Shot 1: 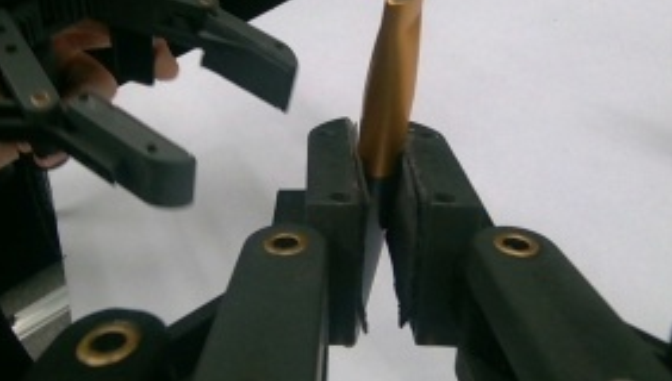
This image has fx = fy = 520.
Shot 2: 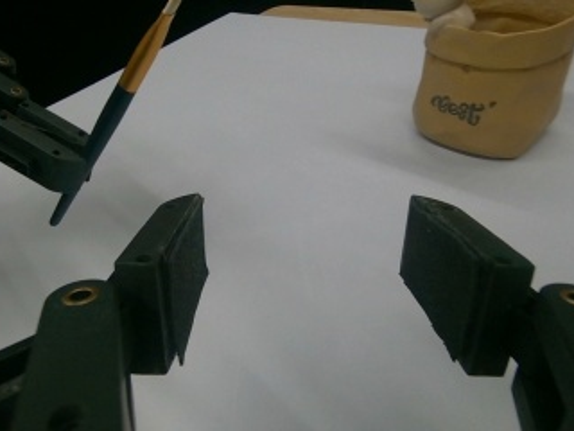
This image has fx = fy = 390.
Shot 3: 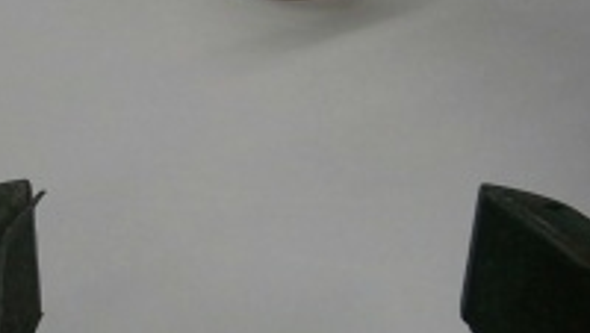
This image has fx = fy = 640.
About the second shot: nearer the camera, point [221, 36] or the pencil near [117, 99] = the pencil near [117, 99]
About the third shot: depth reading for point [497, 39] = 14 inches
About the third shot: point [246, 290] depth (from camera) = 8 inches
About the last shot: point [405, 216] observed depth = 10 inches
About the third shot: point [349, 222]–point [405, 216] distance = 1 inch
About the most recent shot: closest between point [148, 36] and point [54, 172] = point [54, 172]
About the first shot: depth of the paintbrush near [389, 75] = 3 inches
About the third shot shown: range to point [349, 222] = 9 inches
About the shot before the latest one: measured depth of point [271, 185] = 11 inches
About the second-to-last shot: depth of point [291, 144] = 12 inches
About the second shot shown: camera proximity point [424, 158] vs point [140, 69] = point [140, 69]
